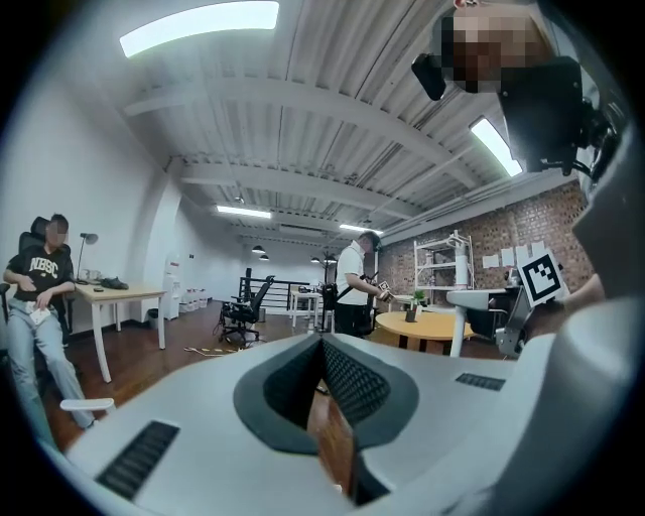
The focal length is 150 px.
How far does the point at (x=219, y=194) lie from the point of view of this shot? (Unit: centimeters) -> 490.9 centimeters
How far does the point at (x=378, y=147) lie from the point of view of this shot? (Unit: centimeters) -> 294.4 centimeters
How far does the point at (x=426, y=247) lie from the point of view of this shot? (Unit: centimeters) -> 441.7 centimeters
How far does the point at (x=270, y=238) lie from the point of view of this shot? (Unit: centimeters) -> 834.9 centimeters
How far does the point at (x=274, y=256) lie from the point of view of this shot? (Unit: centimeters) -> 820.8 centimeters
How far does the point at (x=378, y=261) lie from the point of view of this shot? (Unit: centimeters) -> 804.6 centimeters
